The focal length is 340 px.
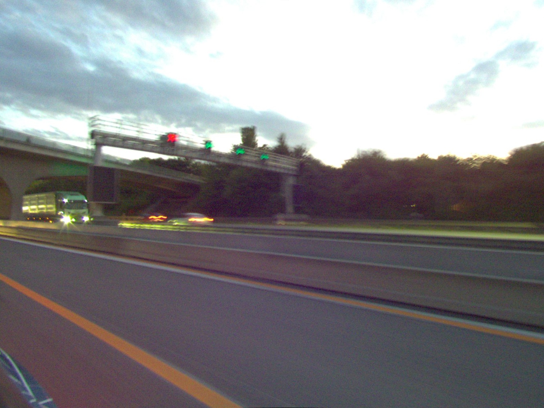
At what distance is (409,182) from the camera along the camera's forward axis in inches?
1349

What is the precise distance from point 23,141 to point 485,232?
3907 cm

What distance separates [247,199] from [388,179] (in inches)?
779

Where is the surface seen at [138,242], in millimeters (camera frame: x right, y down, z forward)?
(-4072, 1137, 10555)

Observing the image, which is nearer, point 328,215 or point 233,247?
point 233,247

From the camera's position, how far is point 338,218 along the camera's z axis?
36925mm

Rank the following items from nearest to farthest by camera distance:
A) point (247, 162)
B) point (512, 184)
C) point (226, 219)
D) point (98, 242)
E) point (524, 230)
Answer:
point (98, 242) < point (524, 230) < point (512, 184) < point (247, 162) < point (226, 219)

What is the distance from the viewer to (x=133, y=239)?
10.8 m

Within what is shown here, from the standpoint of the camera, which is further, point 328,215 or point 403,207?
point 328,215

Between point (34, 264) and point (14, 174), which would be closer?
point (34, 264)

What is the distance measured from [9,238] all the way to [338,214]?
28317 millimetres

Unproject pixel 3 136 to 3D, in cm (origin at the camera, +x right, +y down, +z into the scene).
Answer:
(-2265, -558, 2970)

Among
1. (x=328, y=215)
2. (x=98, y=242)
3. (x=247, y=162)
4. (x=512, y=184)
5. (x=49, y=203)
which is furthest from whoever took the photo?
(x=49, y=203)

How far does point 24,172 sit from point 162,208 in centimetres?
3361

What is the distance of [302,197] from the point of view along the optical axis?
3995cm

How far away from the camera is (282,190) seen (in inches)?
1618

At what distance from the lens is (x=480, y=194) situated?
2779 cm

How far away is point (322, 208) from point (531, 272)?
34762mm

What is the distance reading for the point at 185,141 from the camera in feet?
92.5

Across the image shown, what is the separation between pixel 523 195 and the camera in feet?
84.5

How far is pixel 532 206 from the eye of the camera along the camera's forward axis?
2480 centimetres

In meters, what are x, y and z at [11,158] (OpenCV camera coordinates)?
(-24.02, -4.11, 32.41)

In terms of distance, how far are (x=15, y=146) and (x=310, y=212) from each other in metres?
28.8
